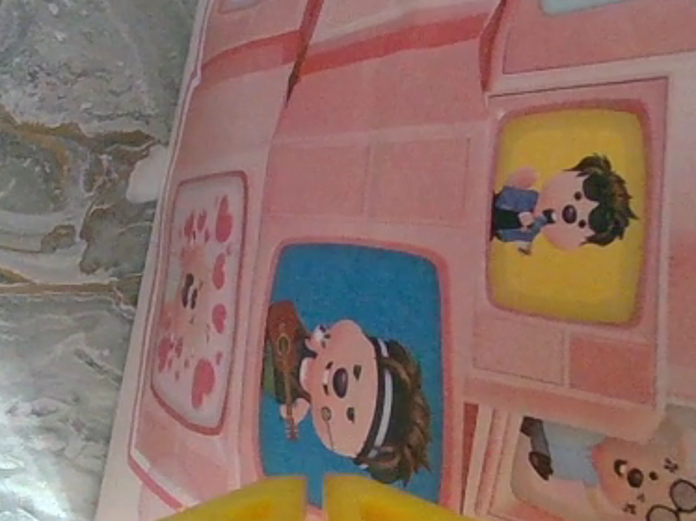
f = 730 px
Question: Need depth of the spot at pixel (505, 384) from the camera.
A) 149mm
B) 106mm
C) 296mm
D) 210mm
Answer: B

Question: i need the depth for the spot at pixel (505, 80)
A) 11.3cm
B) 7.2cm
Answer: A

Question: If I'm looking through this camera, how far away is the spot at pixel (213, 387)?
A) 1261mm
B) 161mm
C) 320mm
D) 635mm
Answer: B

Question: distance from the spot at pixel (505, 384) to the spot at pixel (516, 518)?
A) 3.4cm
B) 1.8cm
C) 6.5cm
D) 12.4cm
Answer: B

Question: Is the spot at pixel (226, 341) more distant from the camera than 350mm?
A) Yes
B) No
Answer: B

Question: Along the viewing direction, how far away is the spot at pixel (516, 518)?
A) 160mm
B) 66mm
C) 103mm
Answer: C

